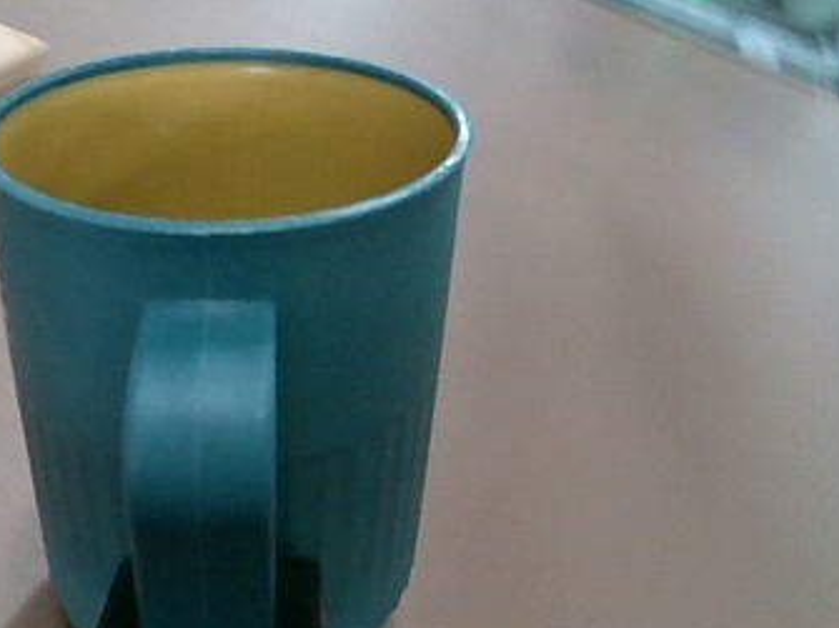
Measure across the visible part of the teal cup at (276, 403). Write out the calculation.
True size ≈ 6.8 cm
Endpoints: (29, 449), (435, 375)
Apparent size = √((435 - 29)² + (449 - 375)²) = 413 px
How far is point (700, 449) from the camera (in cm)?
34.4
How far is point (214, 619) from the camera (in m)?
0.124
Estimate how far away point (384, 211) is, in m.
0.132
